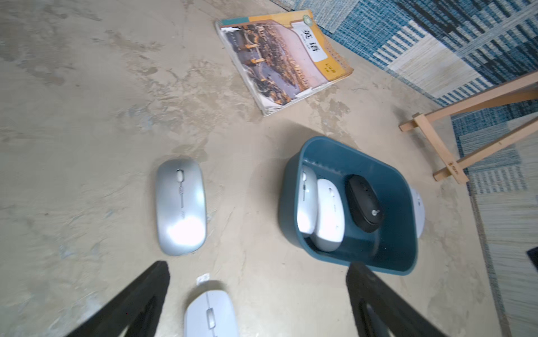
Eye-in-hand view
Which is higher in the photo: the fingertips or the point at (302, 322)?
the fingertips
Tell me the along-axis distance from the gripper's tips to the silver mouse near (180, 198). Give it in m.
0.120 m
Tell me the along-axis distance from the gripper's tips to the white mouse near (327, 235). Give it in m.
0.144 m
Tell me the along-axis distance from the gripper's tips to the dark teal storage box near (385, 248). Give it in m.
0.184 m
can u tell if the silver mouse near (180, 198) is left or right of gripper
left
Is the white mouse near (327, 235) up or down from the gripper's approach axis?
down
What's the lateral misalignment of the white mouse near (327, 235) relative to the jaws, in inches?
right: 4.0 in
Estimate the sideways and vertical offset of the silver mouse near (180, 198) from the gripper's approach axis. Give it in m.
left: 0.095 m, down: 0.048 m
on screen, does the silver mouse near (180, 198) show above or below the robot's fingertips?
above
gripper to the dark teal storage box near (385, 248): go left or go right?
right
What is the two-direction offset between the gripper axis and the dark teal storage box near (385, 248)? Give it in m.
right: 0.234 m, down: 0.204 m
